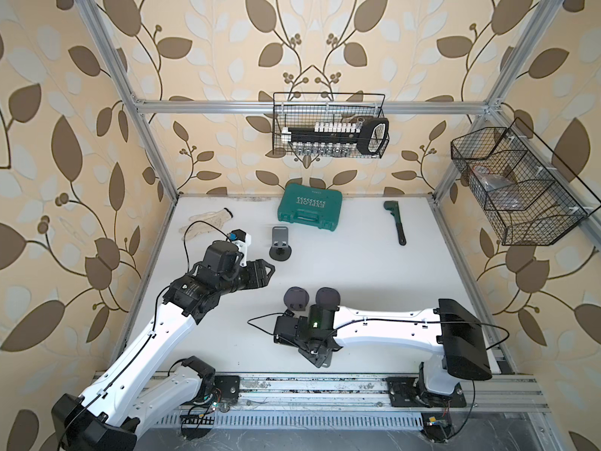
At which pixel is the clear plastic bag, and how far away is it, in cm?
(502, 193), 71.5 cm
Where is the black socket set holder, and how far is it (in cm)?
(334, 138), 86.0 cm
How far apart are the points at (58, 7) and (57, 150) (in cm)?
34.4
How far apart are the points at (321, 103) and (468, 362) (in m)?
0.81
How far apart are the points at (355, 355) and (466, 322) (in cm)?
44.5
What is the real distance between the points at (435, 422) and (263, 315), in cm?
53.7
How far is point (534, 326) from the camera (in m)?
0.78
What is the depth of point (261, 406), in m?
0.74
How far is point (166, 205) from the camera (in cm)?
125.9
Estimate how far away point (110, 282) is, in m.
0.85
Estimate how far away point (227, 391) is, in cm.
75.0
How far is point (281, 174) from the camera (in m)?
1.18
